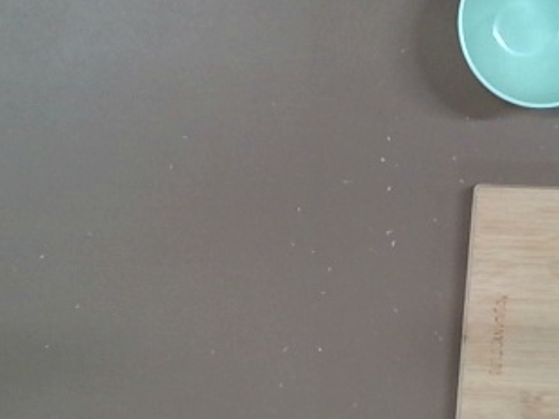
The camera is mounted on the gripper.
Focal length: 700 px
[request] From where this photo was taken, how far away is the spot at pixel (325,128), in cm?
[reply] roughly 55.0 centimeters
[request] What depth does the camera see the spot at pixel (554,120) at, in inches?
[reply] roughly 20.8 inches
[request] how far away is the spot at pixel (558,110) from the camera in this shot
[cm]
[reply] roughly 52.6 centimeters
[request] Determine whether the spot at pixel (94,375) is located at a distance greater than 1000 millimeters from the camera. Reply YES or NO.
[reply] NO
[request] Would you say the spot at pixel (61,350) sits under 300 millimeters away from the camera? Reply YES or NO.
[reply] NO
